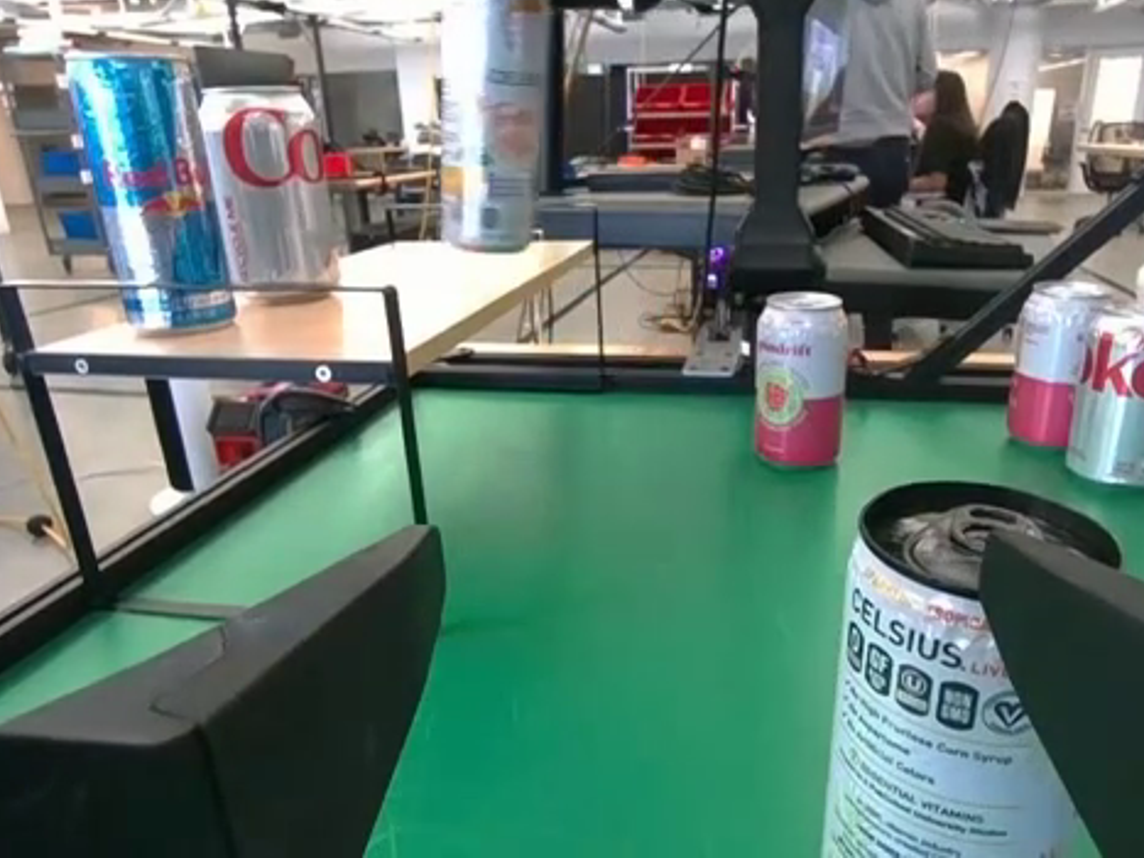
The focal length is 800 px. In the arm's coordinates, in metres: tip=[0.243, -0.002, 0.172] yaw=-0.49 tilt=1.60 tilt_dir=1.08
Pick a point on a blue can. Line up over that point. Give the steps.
Blue can: at (133, 89)
Going straight down, the gripper lands: below the image
Gap right in the image ≈ -0.245 m
Gap up in the image ≈ 0.293 m
Image right, in the arm's axes = (cos(yaw), sin(yaw)) = (cos(-0.49), sin(-0.49)) = (0.882, -0.471)
Image up, in the arm's axes = (-sin(yaw), cos(yaw)) = (0.471, 0.882)
Move = gap right * image right + gap up * image up = -0.245 * (0.882, -0.471) + 0.293 * (0.471, 0.882) = (-0.078, 0.374) m
Goal = tip + move = (0.243, -0.002) + (-0.078, 0.374) = (0.165, 0.372) m
Length of the move = sqrt((-0.078)^2 + 0.374^2) = 0.382 m
Already lined up (within 0.02 m)? 0.382 >= 0.02, so no
